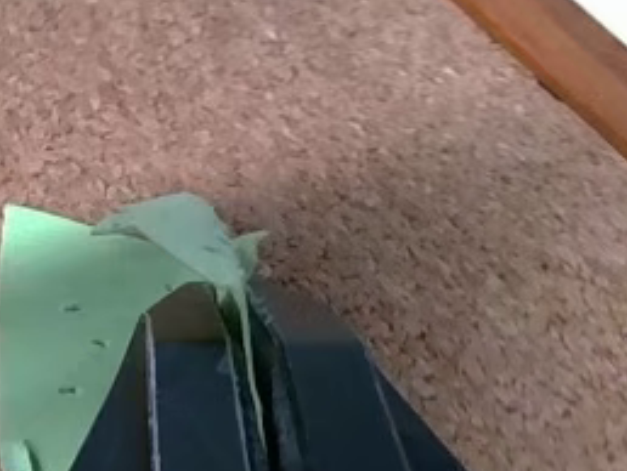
Point to a green note, then give the depth in m.
Answer:
<64, 348>, 0.102 m
Checking: how far is the spot at <154, 309> from the spot at <61, 6>?
Answer:
Around 0.062 m.
